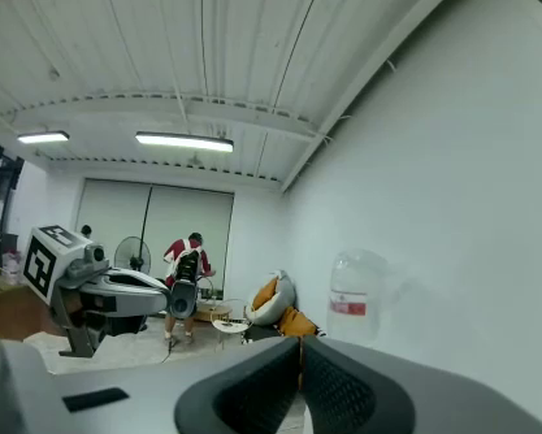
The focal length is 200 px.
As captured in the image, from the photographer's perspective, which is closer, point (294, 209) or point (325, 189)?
point (325, 189)

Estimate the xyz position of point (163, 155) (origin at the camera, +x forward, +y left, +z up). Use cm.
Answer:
(360.4, 208.1, 120.0)

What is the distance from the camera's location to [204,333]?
116.94 inches

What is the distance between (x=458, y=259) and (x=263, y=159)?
330.6cm

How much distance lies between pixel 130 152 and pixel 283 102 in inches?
125.98

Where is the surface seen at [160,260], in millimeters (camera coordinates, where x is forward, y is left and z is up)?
(3903, 2353, -862)

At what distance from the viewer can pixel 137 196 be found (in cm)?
408.3

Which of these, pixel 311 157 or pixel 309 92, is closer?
pixel 309 92

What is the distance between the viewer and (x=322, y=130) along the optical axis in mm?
2115

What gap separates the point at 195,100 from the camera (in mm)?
2159

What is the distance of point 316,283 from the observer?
2064mm

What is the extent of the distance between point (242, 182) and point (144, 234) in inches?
94.23

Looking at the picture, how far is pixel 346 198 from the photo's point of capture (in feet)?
5.569

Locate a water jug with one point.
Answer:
(356, 290)

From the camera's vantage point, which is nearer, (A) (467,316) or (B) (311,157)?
(A) (467,316)

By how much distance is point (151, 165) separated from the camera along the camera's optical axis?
4016mm

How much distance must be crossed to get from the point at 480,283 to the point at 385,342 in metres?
0.658

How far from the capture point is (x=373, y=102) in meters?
1.425
